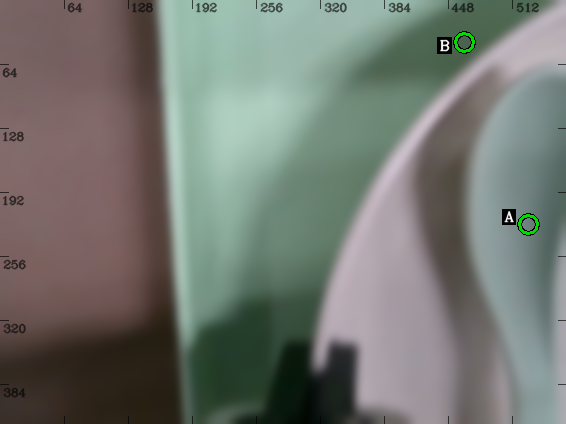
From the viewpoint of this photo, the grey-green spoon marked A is 16cm away.
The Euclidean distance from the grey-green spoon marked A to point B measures 5cm.
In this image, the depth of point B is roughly 16cm.
